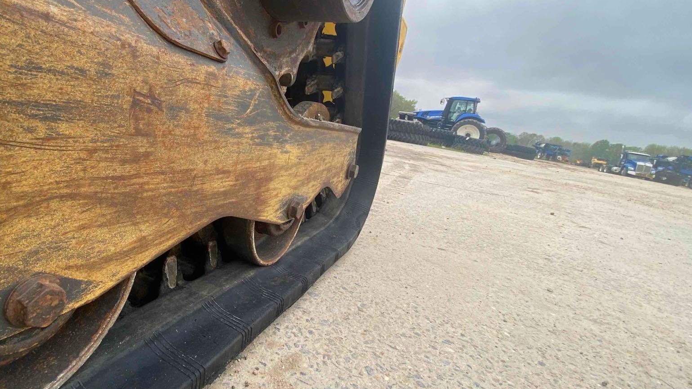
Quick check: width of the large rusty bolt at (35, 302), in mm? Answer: 41 millimetres
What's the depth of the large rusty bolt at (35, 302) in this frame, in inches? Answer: 11.8 inches
